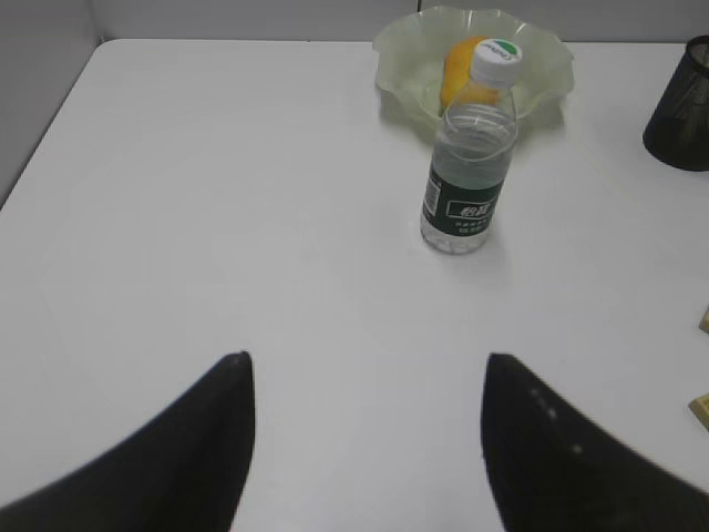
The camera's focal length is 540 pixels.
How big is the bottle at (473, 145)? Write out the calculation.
True size: about 16.9 cm
Opposite edges: (448, 253), (499, 38)
Size in pixels = sqrt((499 - 448)^2 + (253 - 38)^2) = 221 px
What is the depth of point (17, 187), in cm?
49.6
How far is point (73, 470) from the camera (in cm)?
33.2
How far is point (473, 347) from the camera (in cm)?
39.6
